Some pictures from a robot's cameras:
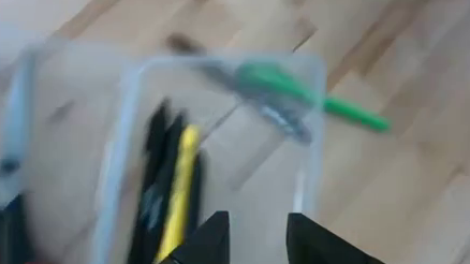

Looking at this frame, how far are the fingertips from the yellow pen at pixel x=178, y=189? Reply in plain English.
It's 141 mm.
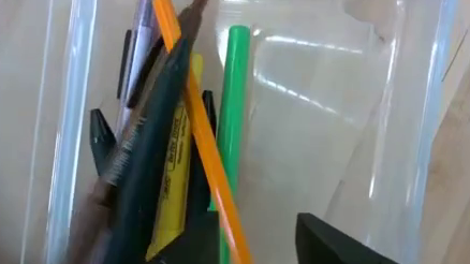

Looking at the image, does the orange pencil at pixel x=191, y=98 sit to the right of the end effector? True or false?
False
